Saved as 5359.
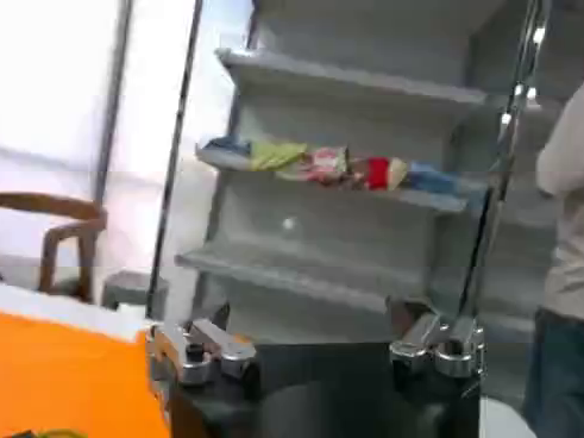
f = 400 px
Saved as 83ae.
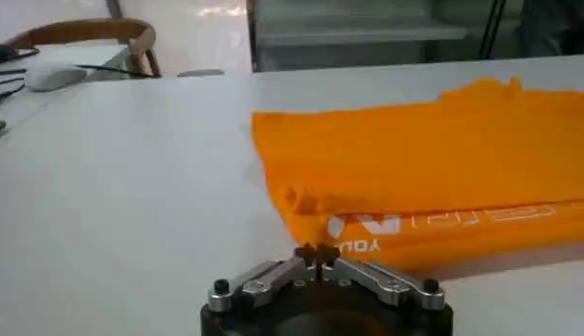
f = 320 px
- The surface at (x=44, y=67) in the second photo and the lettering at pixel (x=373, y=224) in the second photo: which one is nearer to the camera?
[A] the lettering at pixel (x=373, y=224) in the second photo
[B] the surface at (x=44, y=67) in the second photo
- A
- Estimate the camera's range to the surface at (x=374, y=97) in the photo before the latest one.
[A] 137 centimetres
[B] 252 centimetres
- A
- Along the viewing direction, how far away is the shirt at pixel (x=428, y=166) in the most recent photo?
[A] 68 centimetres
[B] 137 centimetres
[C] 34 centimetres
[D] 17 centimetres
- C
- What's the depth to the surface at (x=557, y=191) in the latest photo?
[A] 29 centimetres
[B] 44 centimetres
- A
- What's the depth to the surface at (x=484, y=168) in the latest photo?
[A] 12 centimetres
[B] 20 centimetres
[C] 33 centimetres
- C
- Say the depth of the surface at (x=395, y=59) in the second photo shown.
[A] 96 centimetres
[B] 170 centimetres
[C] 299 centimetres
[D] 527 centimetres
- B
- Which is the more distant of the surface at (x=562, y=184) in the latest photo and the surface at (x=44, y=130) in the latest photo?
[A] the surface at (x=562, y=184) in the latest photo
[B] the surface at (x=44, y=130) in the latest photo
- B
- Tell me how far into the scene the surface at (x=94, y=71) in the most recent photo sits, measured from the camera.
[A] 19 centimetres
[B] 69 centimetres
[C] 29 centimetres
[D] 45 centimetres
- B
